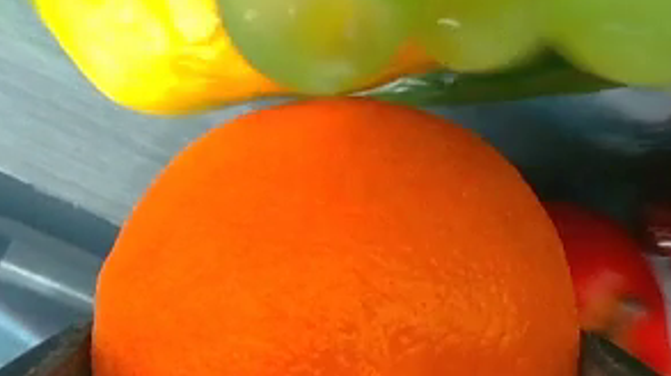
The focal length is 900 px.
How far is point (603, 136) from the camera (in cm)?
22.8
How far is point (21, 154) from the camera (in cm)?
25.1
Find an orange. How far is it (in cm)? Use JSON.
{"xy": [335, 312], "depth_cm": 11.5}
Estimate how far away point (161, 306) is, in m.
0.120
